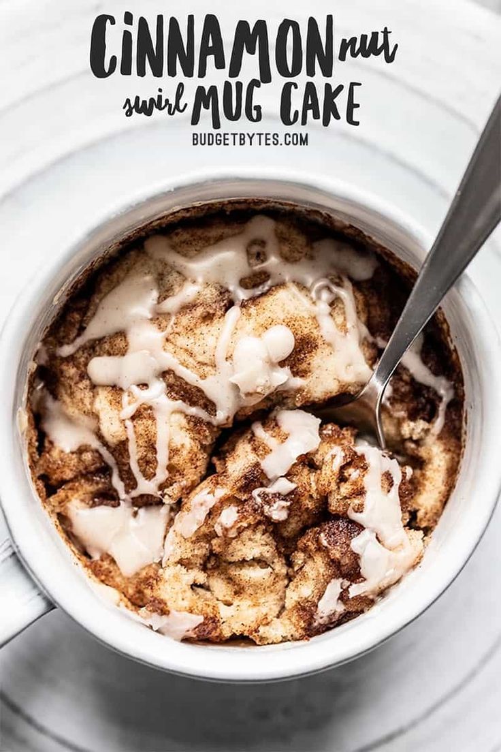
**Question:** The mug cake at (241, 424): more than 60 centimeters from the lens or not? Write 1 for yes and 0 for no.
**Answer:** 0

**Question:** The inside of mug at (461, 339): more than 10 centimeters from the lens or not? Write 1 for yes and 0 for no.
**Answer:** 1

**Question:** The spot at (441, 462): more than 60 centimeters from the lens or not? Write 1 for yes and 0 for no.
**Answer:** 0

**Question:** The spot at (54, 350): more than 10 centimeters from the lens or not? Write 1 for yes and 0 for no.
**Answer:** 1

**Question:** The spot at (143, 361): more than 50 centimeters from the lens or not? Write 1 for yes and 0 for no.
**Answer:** 0

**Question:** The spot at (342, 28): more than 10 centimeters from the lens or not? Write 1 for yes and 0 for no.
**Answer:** 1

